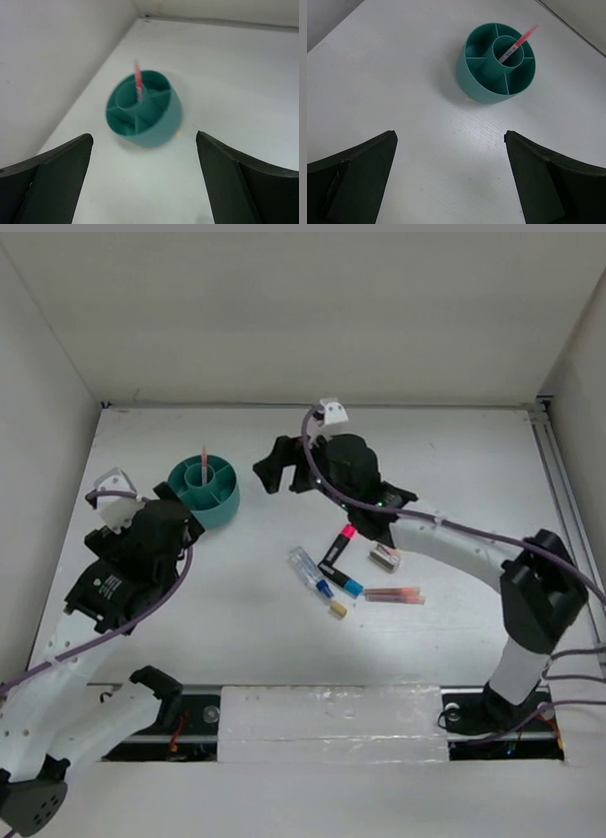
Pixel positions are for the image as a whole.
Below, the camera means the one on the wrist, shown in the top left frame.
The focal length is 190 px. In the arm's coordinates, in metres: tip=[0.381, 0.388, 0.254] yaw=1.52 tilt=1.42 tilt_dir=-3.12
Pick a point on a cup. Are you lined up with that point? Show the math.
Cup: at (142, 109)
Where the gripper would land if lowered straight down: (202, 182)
Error right in the image: about -0.072 m
Error up in the image: about 0.117 m
Image right, in the arm's axes = (cos(yaw), sin(yaw)) = (cos(1.52), sin(1.52)) = (0.051, 0.999)
Image up, in the arm's axes = (-sin(yaw), cos(yaw)) = (-0.999, 0.051)
Move = error right * image right + error up * image up = -0.072 * (0.051, 0.999) + 0.117 * (-0.999, 0.051) = (-0.121, -0.066) m
Target = tip + move = (0.381, 0.388) + (-0.121, -0.066) = (0.260, 0.322) m
Length of the move = sqrt((-0.121)^2 + (-0.066)^2) = 0.138 m
Lined up (within 0.02 m)? 0.138 >= 0.02, so no
